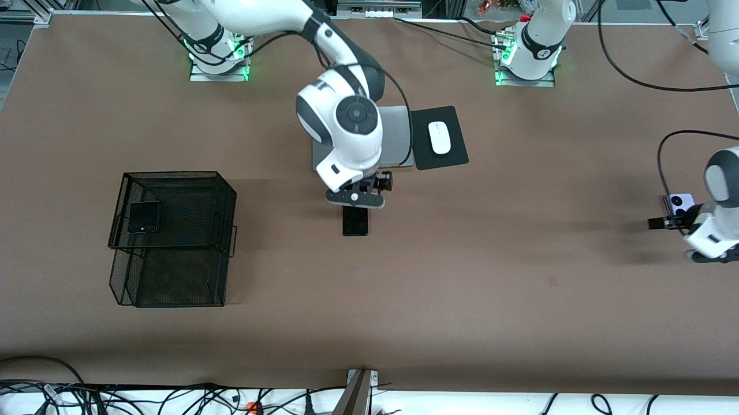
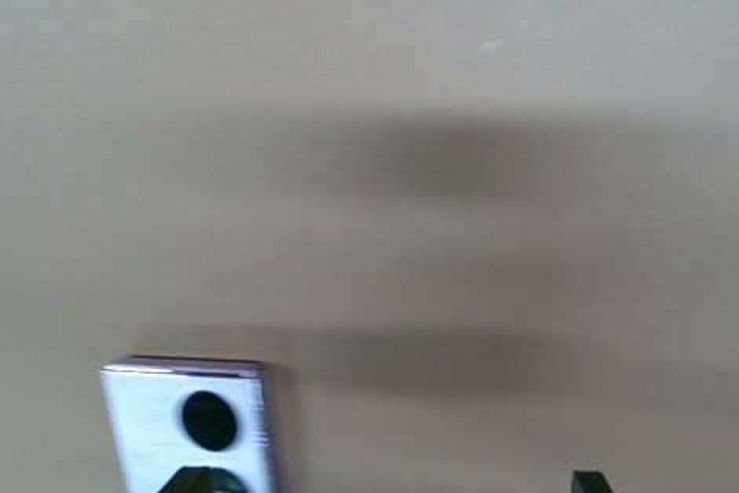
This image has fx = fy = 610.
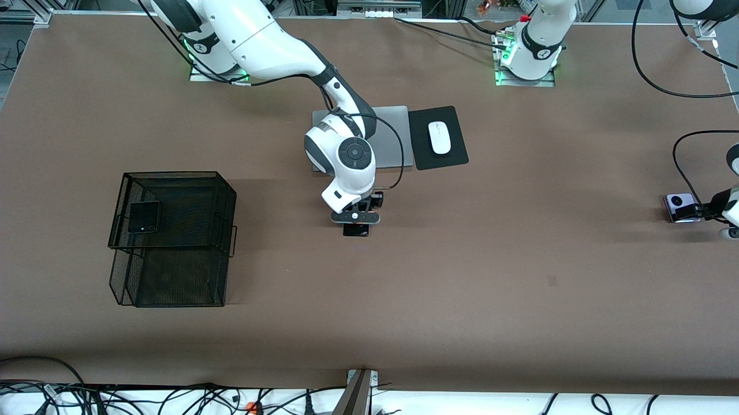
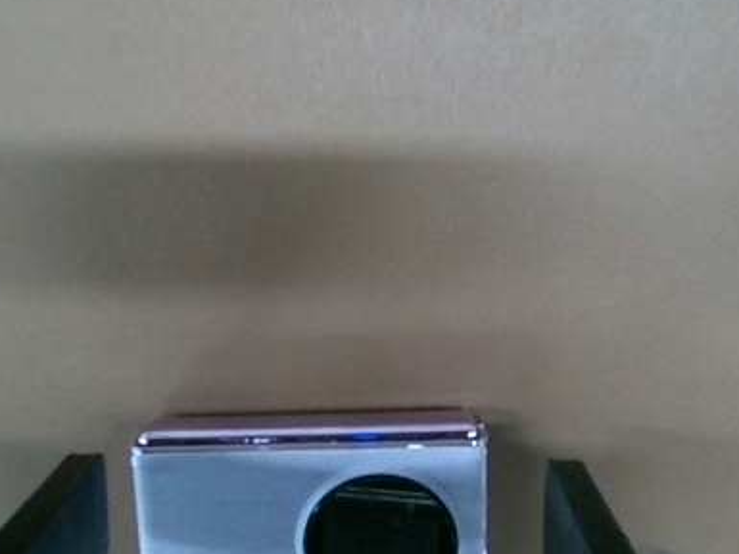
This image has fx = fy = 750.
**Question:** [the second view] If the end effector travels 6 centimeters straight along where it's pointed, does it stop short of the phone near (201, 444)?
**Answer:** yes

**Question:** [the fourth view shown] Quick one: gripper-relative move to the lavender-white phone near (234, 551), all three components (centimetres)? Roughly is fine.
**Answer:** You'd move 2 centimeters left, 1 centimeter down and 1 centimeter back.

